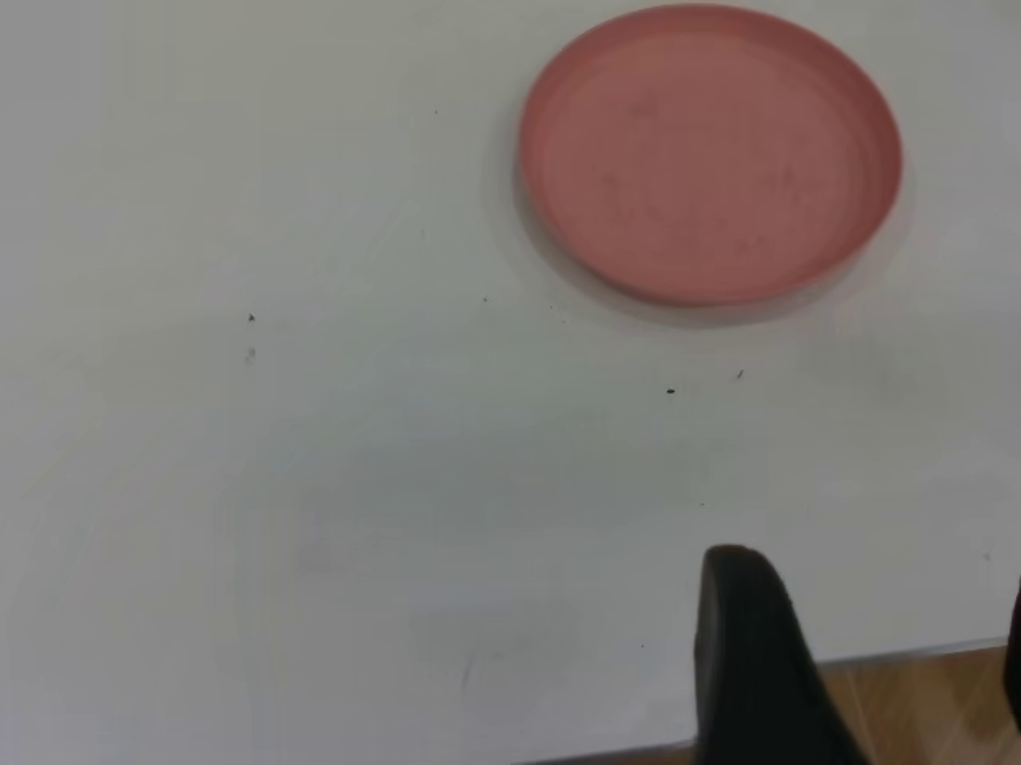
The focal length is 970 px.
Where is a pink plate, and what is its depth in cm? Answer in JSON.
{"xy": [710, 152], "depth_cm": 53.2}
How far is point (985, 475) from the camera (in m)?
0.45
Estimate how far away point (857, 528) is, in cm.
44.2
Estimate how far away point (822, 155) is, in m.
0.53
